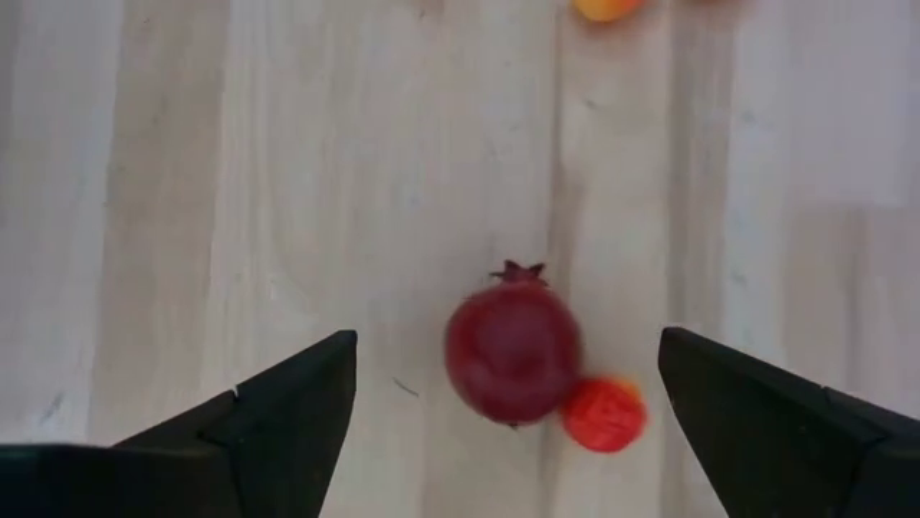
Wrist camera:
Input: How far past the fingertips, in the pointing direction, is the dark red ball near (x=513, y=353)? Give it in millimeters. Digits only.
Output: 29
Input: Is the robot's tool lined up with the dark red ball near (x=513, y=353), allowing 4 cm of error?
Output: yes
